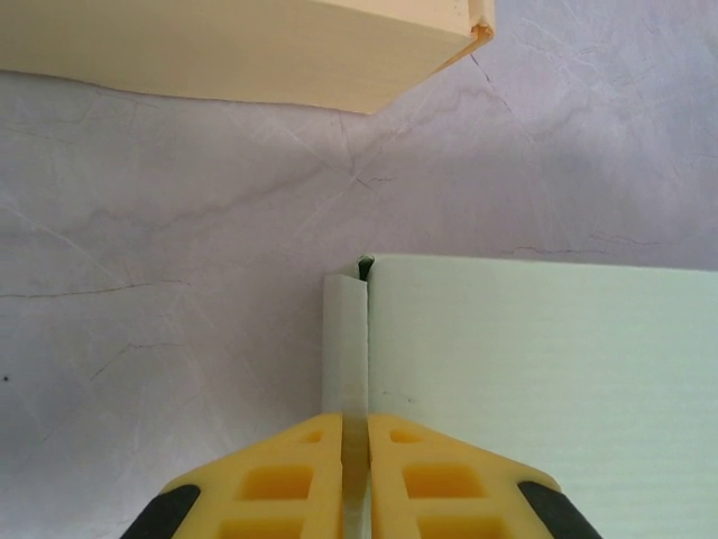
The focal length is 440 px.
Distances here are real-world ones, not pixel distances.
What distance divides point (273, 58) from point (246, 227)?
43 millimetres

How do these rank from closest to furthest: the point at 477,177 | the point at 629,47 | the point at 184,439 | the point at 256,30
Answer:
the point at 256,30 → the point at 184,439 → the point at 477,177 → the point at 629,47

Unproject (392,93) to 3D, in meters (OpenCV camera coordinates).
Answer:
(0.011, -0.051, 0.127)

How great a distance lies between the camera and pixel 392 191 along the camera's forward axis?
142 mm

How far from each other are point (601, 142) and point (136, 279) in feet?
0.643

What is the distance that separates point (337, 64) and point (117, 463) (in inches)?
4.32

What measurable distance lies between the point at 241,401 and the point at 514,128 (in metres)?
0.139

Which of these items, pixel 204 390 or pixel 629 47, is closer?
pixel 204 390

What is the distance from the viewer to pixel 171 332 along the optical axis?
110mm

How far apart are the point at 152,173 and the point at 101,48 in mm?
29

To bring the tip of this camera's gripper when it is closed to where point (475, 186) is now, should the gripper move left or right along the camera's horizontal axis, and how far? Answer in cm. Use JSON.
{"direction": "right", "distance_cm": 4.3}

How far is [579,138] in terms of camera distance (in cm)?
18.8

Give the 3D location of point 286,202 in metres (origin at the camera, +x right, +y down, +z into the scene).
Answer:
(-0.019, -0.019, 0.125)

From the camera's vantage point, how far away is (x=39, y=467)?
97 millimetres

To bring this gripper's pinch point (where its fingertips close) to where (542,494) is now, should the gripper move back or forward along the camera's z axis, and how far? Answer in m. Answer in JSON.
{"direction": "back", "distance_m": 0.033}

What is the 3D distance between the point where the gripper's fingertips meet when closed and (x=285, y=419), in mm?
38

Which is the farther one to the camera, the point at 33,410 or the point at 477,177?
the point at 477,177

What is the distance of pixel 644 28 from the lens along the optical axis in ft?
0.697

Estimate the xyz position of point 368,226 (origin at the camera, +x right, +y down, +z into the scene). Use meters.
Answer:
(0.005, -0.014, 0.138)

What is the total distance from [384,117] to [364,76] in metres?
0.027

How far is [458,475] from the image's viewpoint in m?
0.070

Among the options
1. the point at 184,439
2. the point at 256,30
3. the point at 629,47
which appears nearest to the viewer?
the point at 256,30

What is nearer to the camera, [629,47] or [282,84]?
[282,84]

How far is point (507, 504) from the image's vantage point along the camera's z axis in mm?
58

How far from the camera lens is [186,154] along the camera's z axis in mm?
112

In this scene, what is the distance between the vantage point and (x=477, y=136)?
0.524 feet

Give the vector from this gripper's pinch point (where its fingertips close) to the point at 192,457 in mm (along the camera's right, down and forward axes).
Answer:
(-42, 13, 20)
